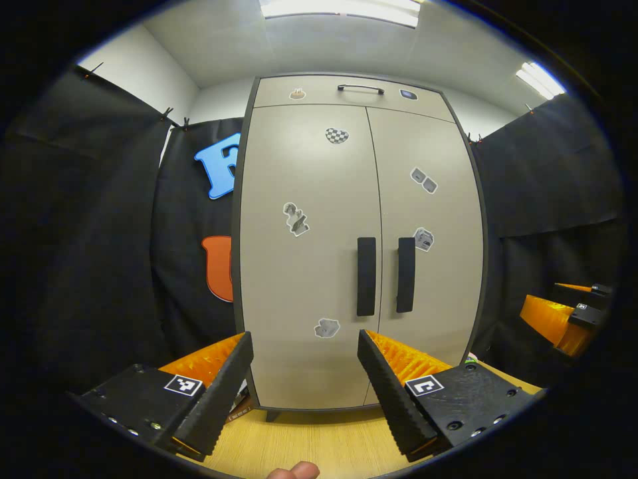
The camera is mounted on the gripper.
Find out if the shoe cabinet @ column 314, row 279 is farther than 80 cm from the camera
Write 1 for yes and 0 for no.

0

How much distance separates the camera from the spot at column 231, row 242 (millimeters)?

344 mm

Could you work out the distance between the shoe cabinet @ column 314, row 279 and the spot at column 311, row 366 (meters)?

0.198 m

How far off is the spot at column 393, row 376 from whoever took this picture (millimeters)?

79 mm

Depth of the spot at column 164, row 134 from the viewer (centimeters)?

72.2 cm

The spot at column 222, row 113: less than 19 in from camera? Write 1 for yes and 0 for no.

0

